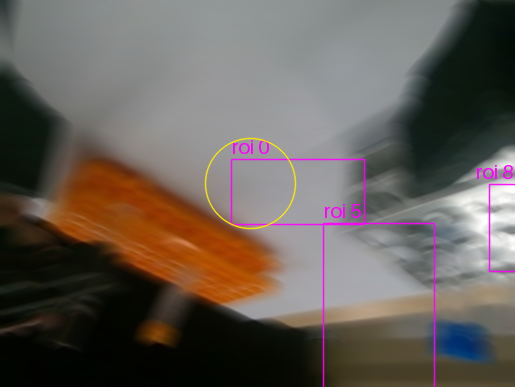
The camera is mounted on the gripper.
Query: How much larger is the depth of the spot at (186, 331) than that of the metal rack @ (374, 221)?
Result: 1.029 metres
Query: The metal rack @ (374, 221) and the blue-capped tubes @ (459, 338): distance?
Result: 0.096 metres
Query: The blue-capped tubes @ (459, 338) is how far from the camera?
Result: 0.223 metres
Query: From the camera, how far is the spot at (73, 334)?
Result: 0.216 metres
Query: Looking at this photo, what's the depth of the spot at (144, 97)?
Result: 0.278 metres
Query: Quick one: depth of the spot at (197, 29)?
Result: 0.222 metres
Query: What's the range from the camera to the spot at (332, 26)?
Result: 0.200 metres
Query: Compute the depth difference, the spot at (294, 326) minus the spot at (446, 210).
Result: 0.519 metres
